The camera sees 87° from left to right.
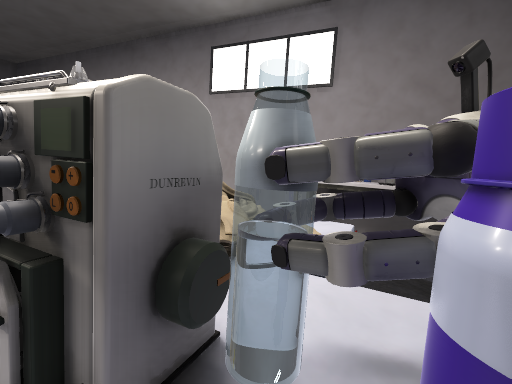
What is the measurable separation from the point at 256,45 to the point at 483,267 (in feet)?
13.689

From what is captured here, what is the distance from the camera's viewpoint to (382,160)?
148mm

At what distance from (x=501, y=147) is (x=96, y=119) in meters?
0.208

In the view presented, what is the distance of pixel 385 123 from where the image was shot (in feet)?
10.135

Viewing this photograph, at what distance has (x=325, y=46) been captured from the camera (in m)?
3.319

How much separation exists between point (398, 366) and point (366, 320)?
0.288 feet

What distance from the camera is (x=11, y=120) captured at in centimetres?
22.5

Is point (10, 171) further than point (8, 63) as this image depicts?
No

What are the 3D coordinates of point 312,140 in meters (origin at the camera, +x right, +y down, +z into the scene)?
(0.042, -0.038, 0.199)

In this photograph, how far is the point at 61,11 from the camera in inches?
154.78

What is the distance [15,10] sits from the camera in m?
3.988

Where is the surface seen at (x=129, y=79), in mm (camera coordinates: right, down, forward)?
(-88, -78, 188)

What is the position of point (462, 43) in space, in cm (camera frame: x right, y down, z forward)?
(209.6, -150.7, 273.8)

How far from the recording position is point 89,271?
0.646ft

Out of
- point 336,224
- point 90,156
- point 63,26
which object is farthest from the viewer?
point 63,26

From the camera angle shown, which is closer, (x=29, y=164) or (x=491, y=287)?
(x=491, y=287)

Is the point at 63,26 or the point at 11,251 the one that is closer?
the point at 11,251

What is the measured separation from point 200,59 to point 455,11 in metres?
3.210

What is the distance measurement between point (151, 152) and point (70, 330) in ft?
0.505

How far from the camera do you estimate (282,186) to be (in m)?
0.187

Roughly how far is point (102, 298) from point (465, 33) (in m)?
3.763

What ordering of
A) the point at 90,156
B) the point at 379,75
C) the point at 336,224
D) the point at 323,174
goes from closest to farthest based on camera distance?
1. the point at 323,174
2. the point at 90,156
3. the point at 336,224
4. the point at 379,75

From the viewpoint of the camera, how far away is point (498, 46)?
8.591 ft
